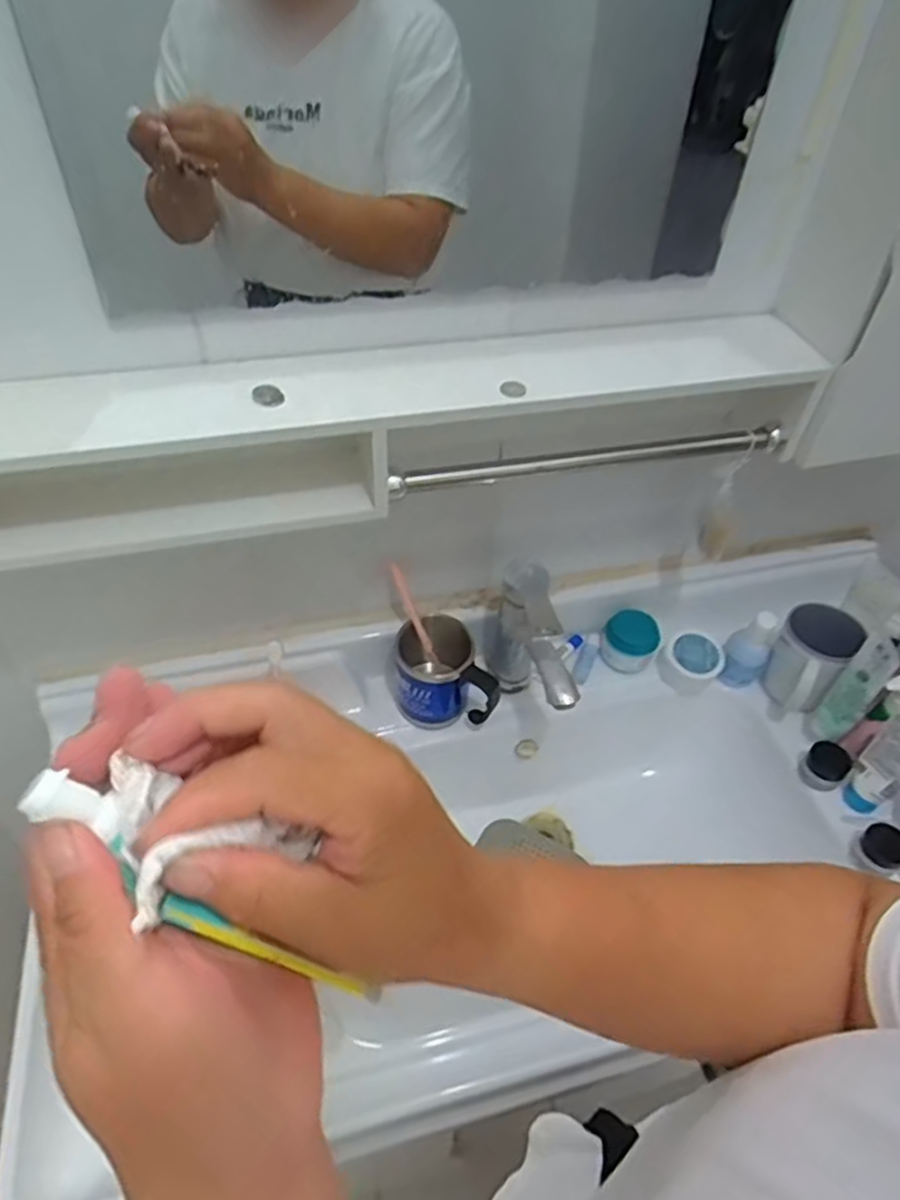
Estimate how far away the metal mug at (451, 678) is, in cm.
80.1
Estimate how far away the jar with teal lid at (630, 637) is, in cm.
86.2
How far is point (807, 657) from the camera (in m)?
0.776
